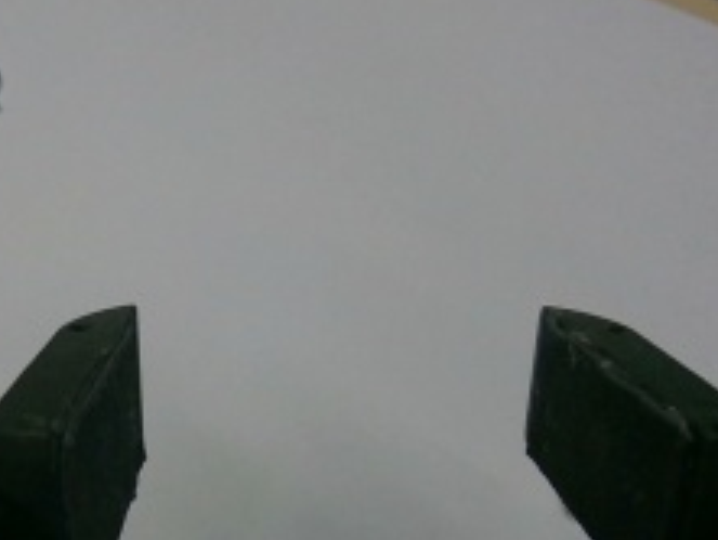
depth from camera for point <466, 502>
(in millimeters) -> Roughly 203 millimeters.
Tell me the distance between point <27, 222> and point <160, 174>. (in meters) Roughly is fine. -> Roughly 0.05 meters.
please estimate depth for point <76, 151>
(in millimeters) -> That's 271 millimeters.
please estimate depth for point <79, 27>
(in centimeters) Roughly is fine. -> It's about 33 centimeters away.
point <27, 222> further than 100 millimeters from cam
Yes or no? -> Yes.
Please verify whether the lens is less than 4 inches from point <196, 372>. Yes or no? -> No.
